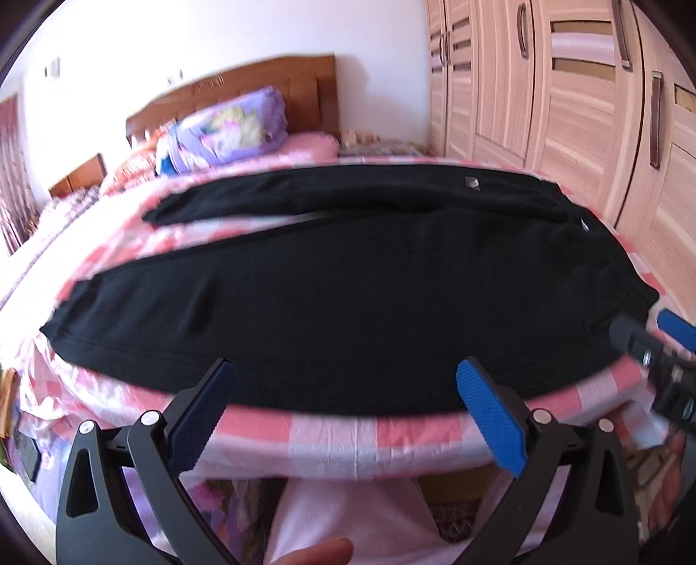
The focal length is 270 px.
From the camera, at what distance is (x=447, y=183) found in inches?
16.54

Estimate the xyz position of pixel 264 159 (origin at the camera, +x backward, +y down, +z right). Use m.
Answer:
(-1.095, -0.586, -0.375)

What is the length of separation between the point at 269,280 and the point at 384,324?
124 millimetres

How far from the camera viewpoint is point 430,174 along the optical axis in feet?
1.483

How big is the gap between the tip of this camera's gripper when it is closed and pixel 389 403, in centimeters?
6.4

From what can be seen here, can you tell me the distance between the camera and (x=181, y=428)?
0.062 m

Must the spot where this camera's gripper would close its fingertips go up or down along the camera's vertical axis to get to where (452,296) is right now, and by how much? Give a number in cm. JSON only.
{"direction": "up", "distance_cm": 2.6}

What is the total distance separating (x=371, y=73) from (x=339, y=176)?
154.9 centimetres

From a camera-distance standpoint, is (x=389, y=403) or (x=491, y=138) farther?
(x=491, y=138)

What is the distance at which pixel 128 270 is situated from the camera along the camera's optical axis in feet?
0.997

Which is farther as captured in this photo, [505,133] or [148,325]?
[505,133]

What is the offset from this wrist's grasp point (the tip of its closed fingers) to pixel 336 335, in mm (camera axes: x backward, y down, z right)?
(-77, 3, -8)

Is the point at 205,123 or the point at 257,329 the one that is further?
the point at 205,123

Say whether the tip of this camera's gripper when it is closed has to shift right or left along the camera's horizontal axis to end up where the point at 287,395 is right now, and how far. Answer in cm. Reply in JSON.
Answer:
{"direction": "left", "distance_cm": 4.1}

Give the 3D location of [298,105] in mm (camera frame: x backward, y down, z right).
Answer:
(-1406, -1151, -307)

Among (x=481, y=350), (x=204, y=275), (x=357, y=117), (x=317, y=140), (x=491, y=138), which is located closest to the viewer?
(x=481, y=350)

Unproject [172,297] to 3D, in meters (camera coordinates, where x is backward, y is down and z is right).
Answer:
(-0.254, 0.012, -0.194)

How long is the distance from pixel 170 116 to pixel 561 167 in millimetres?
2312

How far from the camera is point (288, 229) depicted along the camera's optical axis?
332 millimetres

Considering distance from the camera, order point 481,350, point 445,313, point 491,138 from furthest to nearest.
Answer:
point 491,138 → point 445,313 → point 481,350

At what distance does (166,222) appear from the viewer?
416 mm

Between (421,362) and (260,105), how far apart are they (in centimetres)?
138.9

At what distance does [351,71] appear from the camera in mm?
1372

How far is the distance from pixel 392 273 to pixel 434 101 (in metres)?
1.659

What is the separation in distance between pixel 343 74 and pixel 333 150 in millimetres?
668

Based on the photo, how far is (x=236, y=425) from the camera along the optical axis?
0.161 m

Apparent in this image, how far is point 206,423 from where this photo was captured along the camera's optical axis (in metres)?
0.077
